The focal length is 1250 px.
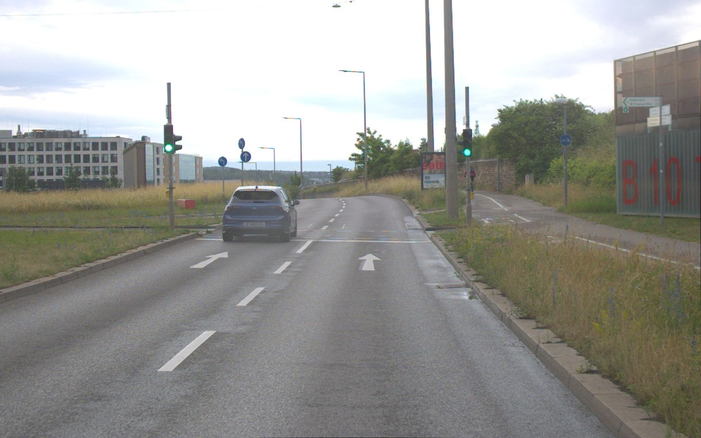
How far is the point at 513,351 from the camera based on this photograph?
12067mm

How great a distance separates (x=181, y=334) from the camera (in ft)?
42.3

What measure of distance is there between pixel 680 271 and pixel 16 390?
24.7 feet

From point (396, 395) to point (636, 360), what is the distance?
1.83 meters

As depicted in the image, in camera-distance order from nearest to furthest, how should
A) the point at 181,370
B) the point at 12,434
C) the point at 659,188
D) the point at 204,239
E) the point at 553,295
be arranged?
the point at 12,434 → the point at 181,370 → the point at 553,295 → the point at 204,239 → the point at 659,188

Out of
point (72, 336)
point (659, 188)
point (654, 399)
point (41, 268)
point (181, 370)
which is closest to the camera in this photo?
point (654, 399)

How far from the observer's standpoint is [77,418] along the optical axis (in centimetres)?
824

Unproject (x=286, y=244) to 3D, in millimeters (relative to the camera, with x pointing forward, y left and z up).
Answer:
(30249, 1496, -708)

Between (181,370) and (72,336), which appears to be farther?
(72,336)

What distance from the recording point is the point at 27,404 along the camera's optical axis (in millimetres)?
8722

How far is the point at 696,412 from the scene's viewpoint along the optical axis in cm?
753

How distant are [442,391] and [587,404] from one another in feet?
3.85

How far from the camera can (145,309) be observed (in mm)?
15520

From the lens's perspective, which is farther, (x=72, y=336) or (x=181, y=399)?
(x=72, y=336)

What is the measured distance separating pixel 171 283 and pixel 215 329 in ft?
20.2

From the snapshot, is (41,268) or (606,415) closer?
(606,415)

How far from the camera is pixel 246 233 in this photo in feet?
104

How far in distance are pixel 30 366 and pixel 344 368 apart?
104 inches

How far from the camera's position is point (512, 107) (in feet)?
231

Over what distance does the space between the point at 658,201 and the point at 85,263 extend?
2395 centimetres

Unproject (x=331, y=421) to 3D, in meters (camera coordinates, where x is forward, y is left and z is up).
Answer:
(8.23, 0.11, -1.35)

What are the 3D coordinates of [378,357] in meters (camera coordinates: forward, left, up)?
(11.34, -0.28, -1.29)

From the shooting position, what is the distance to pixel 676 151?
128 ft
